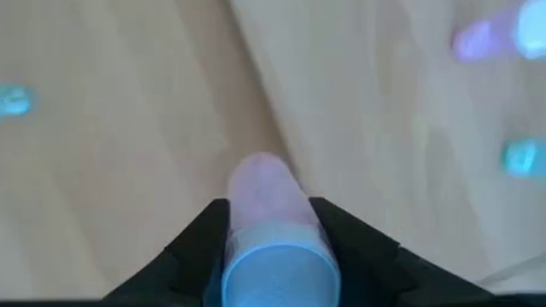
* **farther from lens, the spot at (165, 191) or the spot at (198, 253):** the spot at (165, 191)
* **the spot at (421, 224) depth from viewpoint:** 0.273 m
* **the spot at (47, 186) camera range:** 0.283 m
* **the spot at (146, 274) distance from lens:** 0.062 m
